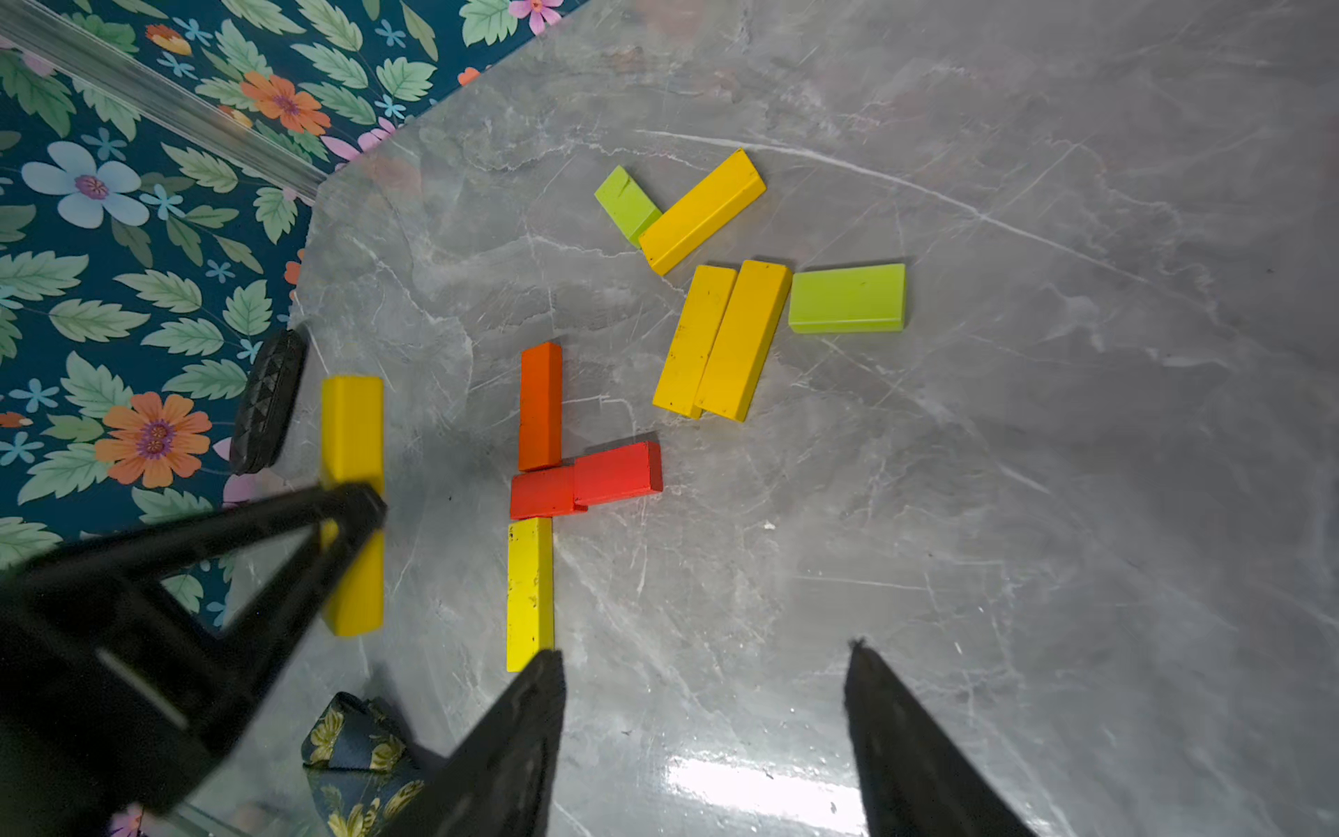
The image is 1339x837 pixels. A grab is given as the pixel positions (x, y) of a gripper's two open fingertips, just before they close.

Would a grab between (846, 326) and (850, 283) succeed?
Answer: No

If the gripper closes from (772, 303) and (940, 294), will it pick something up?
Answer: No

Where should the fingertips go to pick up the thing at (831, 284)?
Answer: [[844, 353], [852, 258]]

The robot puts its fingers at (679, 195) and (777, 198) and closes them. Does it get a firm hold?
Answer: Yes

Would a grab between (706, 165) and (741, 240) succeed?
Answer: Yes

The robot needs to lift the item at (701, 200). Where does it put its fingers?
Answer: [[689, 184], [719, 252]]

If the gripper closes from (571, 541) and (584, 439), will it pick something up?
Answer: Yes

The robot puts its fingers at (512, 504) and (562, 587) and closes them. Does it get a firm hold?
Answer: No

